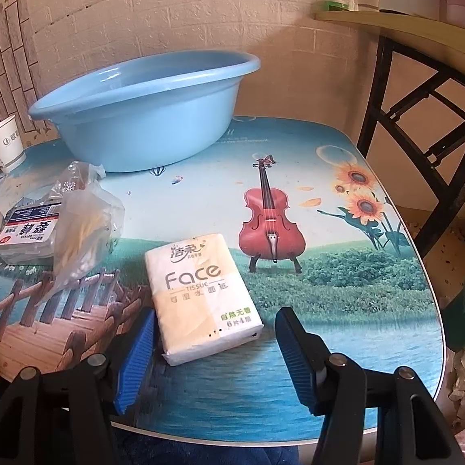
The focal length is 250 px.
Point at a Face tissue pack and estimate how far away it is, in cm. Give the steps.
Location: (207, 314)
Edge pixels: (155, 309), (244, 283)
Apparent size = √((244 − 155)² + (309 − 283)²) = 93 px
Actual size ≈ 4.5 cm
Depth = focal length × actual size / apparent size = 250 × 4.5 / 93 = 12.1 cm
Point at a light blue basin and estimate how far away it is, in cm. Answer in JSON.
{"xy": [151, 111], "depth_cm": 16.5}
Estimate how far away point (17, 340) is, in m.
0.121
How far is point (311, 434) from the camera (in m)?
0.088
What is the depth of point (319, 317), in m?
0.129
